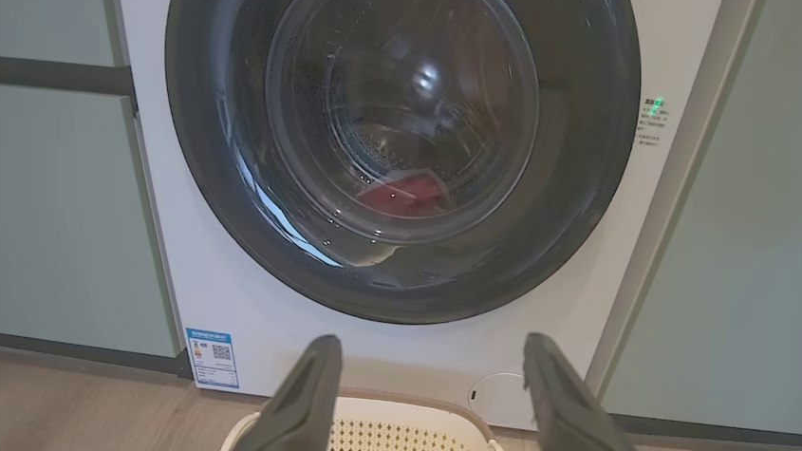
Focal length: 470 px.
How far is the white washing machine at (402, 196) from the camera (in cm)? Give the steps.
Actual size ≈ 61.4 cm
Opposite edges: (154, 196), (651, 196)
Size in pixels = 651 - 154 = 497 px
Depth = focal length × actual size / size in pixels = 470 × 61.4 / 497 = 58.1 cm
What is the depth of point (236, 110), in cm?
52.8
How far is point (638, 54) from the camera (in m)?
0.448
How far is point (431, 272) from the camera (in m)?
0.586
